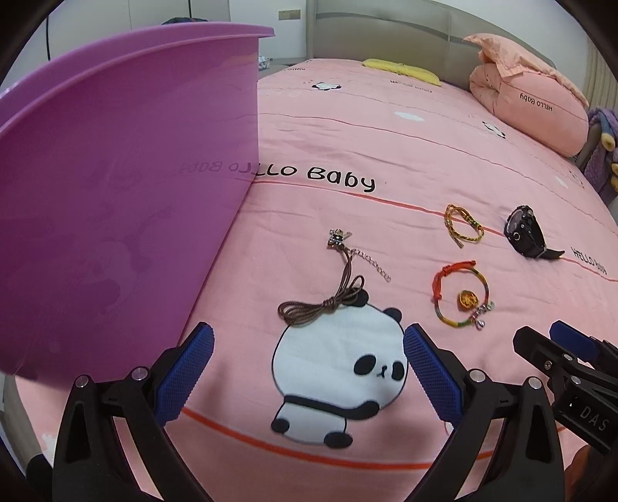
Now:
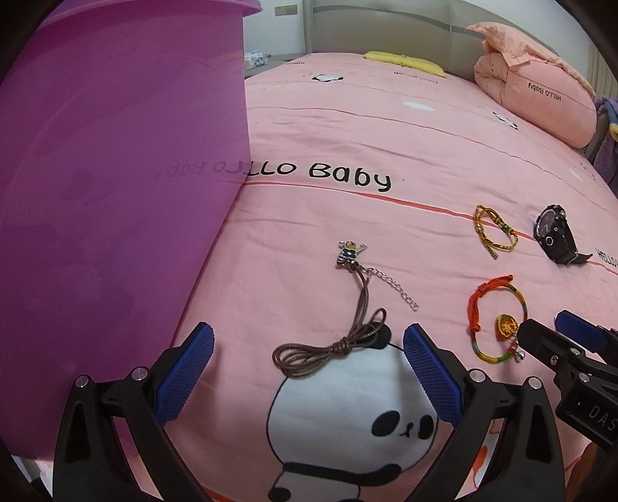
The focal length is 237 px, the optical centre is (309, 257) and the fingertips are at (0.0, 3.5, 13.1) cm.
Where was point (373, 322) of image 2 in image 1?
[354, 287]
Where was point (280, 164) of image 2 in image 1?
[284, 167]
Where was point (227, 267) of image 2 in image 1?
[241, 246]
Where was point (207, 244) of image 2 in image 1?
[224, 229]
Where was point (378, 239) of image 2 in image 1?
[362, 229]
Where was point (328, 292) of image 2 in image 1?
[320, 265]
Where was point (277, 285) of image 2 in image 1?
[282, 259]
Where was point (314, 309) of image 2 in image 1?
[309, 277]
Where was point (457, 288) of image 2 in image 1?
[424, 267]
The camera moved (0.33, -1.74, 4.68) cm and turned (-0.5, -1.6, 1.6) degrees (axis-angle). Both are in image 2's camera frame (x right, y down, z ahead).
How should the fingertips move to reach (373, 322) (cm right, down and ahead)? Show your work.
In image 1: (354, 287)
Lens distortion: too large to triangulate
Depth: about 13.1 cm
Right of the camera: about 3.8 cm
Down from the camera: about 3.8 cm
From the fingertips = (right, down, depth) - fingertips = (3.8, 3.8, 13.1) - (0.0, 3.5, 13.1) = (3.8, 0.3, 0.0) cm
Between the fingers? maybe
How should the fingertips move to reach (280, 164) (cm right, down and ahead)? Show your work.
In image 1: (284, 167)
Lens distortion: small
Corrected for the turn = (284, 167) rotated by (0.5, 1.6, -1.6) degrees = (288, 166)
Parallax in x = 288 - 280 = 8 px, too small to triangulate
Depth: about 23.8 cm
Right of the camera: about -3.0 cm
Down from the camera: about -10.0 cm
From the fingertips = (right, down, depth) - fingertips = (-3.0, -10.0, 23.8) - (0.0, 3.5, 13.1) = (-3.0, -13.5, 10.7) cm
Between the fingers? no
